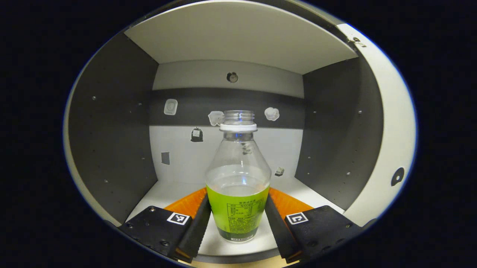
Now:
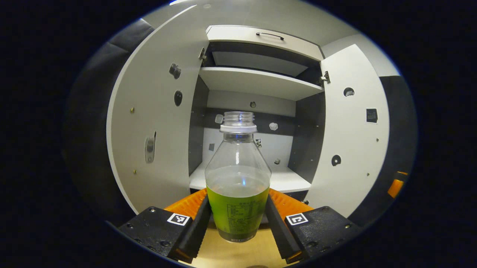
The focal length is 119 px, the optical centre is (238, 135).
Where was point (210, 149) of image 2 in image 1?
[163, 162]
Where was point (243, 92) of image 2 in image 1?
[214, 58]
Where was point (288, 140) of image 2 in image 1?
[297, 137]
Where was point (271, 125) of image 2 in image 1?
[268, 112]
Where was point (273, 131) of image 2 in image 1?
[271, 123]
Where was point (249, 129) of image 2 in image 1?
moved
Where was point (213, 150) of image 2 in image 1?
[169, 163]
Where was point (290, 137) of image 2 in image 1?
[299, 132]
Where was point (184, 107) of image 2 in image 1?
out of view
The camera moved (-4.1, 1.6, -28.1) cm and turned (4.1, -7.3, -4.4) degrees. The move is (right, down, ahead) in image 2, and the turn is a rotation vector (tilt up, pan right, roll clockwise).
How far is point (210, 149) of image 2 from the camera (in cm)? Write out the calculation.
Match in image 1: (163, 162)
Lens distortion: too large to triangulate
Depth ≈ 59.5 cm
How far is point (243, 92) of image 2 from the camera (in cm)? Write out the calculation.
Match in image 1: (214, 58)
Lens distortion: too large to triangulate
Depth ≈ 57.7 cm
